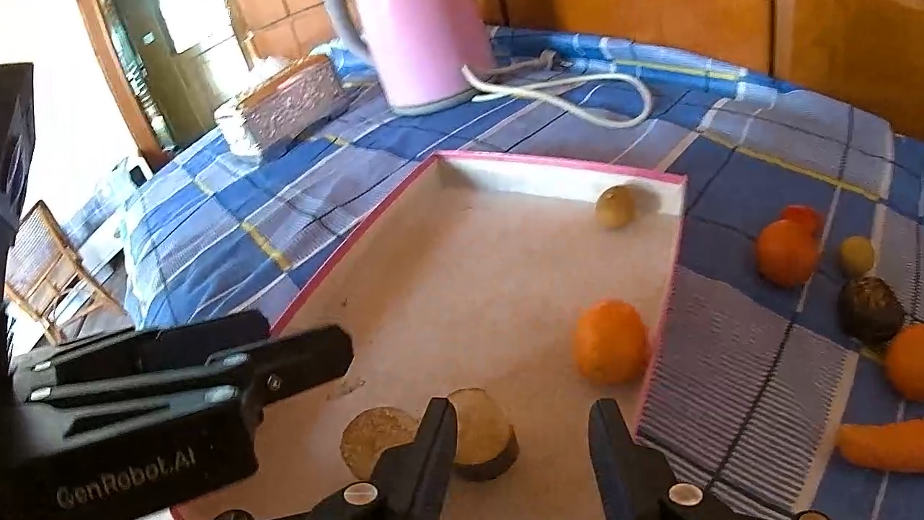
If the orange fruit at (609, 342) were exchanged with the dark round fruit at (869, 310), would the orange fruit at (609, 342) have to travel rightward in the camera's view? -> Yes
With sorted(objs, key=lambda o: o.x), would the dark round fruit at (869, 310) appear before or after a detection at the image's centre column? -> After
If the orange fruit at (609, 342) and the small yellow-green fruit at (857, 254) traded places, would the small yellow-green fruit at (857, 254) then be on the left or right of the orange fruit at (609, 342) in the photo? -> Left
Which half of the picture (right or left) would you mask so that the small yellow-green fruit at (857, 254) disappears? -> Right
